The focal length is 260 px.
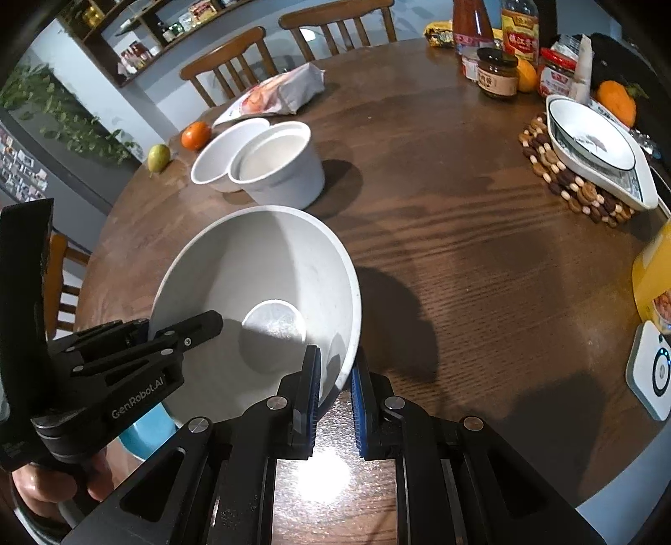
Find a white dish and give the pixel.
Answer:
(596, 147)

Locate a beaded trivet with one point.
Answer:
(566, 176)

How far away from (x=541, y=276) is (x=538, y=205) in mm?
73

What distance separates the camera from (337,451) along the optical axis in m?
0.154

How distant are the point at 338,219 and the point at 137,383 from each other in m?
0.200

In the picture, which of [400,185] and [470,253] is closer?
[470,253]

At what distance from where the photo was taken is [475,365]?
14.9 cm

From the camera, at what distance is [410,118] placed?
0.847 ft

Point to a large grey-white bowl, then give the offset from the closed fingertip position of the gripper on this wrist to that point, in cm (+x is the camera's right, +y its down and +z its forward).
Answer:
[260, 294], offset (-5.5, -3.1, 5.7)

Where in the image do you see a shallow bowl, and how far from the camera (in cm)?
(214, 159), 29.8 cm

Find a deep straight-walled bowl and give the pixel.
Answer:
(281, 164)

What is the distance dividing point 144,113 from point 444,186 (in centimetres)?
156.0

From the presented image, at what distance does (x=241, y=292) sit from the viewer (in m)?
0.185

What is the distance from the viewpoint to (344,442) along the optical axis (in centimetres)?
15.5

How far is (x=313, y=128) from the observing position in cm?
30.3

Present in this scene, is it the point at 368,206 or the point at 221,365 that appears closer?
the point at 221,365

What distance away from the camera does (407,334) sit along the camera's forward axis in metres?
0.172

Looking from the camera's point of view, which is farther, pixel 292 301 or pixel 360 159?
pixel 360 159

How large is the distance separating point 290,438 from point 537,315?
179 mm

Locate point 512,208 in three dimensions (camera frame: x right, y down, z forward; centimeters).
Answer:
(15.6, -6.8, 17.9)

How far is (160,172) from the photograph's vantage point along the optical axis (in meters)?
0.447

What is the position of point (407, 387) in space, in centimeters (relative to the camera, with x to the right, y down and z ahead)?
(4.9, 6.7, 15.8)
